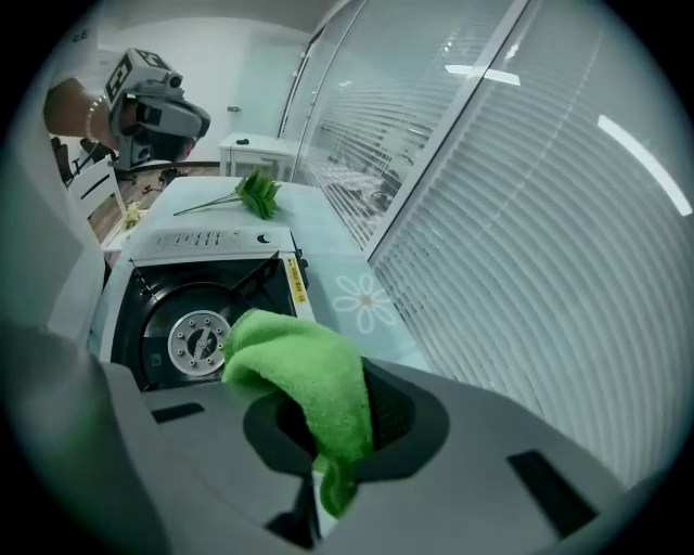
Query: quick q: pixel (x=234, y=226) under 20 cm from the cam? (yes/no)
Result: No.
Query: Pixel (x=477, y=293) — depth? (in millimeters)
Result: 241 mm.
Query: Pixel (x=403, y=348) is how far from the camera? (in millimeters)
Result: 309 mm.
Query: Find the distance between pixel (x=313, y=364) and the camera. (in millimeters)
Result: 75 mm.
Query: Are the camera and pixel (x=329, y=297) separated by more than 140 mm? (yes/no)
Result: Yes.
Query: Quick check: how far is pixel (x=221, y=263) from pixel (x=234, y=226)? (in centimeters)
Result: 22.7 cm.
